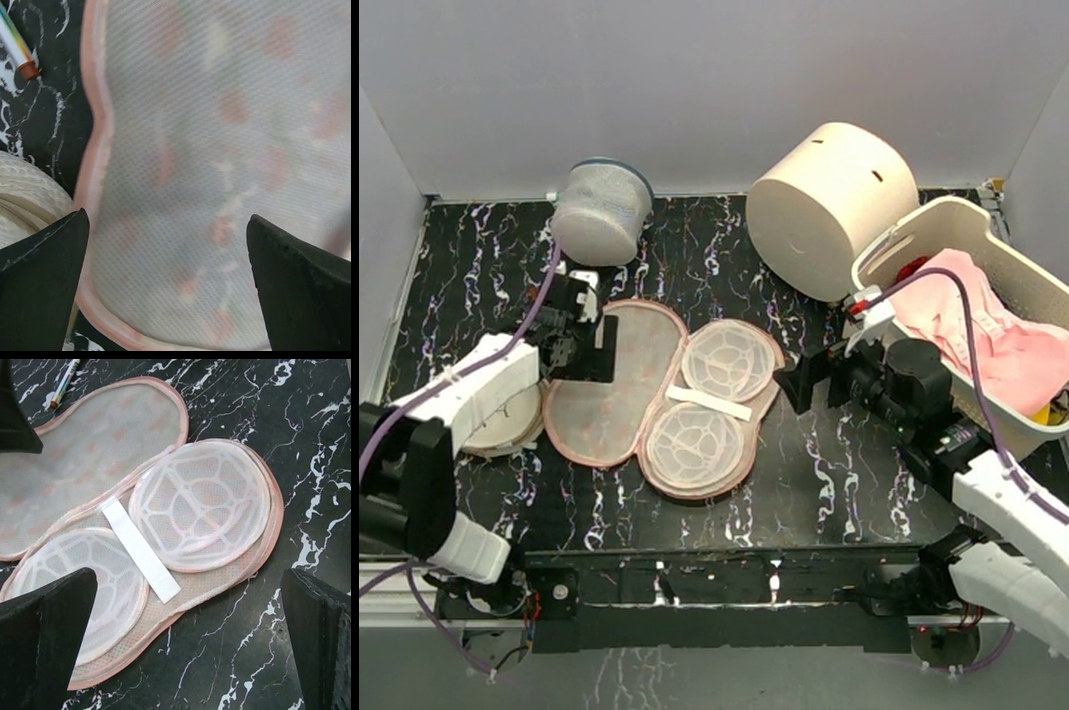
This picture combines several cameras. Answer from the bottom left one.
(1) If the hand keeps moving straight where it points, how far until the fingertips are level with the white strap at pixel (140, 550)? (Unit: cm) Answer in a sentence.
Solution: The forward offset of the white strap at pixel (140, 550) from the gripper's fingertips along the gripper's pointing direction is 11.6cm.
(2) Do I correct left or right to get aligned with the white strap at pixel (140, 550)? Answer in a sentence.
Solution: For alignment with the white strap at pixel (140, 550), the direction of travel is left.
